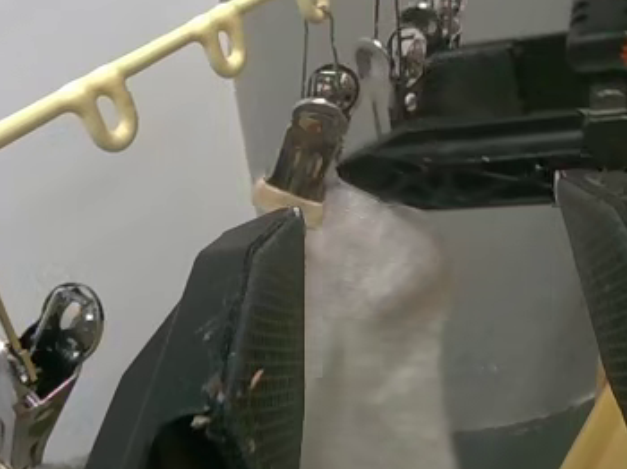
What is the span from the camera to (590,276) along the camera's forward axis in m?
0.092

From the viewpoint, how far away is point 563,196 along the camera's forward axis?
0.101 meters

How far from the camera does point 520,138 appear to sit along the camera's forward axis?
163 millimetres

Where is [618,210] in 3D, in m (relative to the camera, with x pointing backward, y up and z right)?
(-0.081, 0.003, 0.036)

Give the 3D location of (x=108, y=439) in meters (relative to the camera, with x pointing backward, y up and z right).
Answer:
(-0.068, -0.019, -0.018)

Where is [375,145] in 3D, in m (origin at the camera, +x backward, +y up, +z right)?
(-0.179, 0.023, 0.016)

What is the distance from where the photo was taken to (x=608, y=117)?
14.9 cm

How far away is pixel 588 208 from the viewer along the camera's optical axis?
0.292 ft

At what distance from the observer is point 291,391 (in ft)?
0.285

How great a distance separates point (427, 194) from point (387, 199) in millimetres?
12

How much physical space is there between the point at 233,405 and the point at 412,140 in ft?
0.382

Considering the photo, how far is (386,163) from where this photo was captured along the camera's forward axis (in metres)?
0.176

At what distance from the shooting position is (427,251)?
193 mm

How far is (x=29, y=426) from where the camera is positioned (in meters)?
0.130
